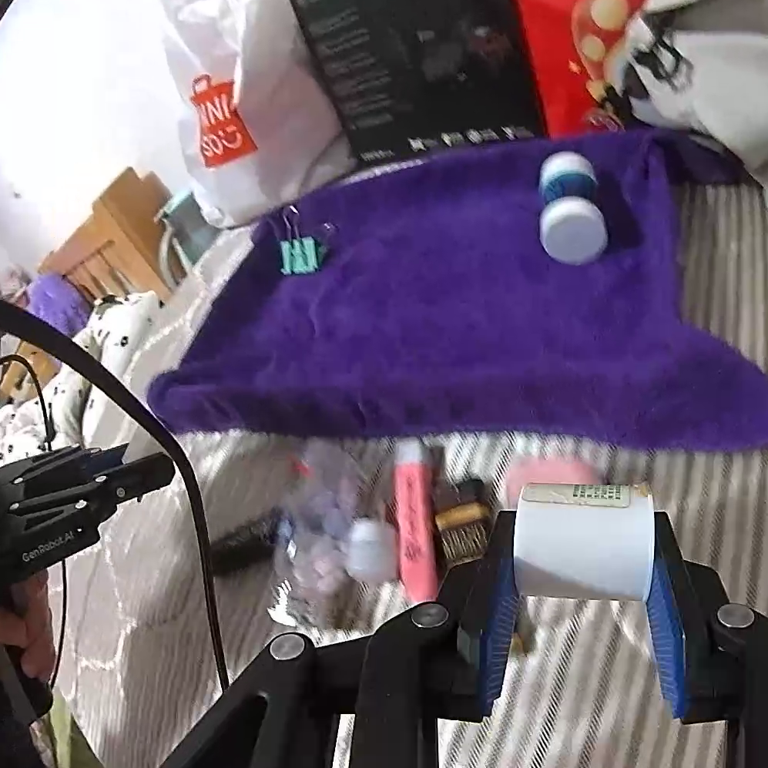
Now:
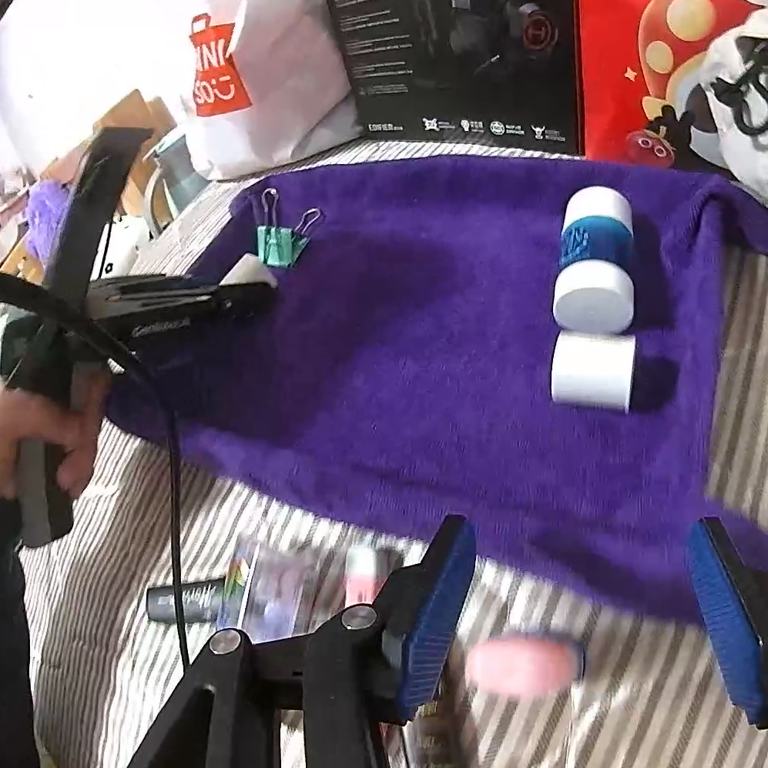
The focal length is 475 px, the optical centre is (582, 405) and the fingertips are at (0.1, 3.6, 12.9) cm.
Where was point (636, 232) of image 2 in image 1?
[600, 181]
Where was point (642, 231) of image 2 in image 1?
[604, 181]
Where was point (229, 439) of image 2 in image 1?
[284, 389]
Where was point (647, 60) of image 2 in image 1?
[584, 52]
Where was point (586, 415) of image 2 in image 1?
[581, 307]
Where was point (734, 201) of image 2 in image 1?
[674, 144]
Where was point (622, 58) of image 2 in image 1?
[564, 55]
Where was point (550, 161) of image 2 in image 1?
[522, 145]
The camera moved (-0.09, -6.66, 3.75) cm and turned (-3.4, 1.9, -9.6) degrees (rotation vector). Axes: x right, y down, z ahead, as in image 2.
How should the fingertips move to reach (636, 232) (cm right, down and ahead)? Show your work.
Same point in image 1: (600, 181)
Lens distortion: too large to triangulate
Depth ≈ 24.6 cm
Right of the camera ≈ 2.9 cm
Down from the camera ≈ -9.4 cm
From the fingertips = (right, down, depth) - fingertips = (2.9, -9.4, 24.6) - (0.1, 3.6, 12.9) = (2.8, -13.0, 11.7) cm
Between the fingers? no
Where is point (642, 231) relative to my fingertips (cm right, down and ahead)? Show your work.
Same point in image 1: (604, 181)
Lens distortion: too large to triangulate
Depth ≈ 24.6 cm
Right of the camera ≈ 3.2 cm
Down from the camera ≈ -9.5 cm
From the fingertips = (right, down, depth) - fingertips = (3.2, -9.5, 24.6) - (0.1, 3.6, 12.9) = (3.1, -13.1, 11.7) cm
Between the fingers? no
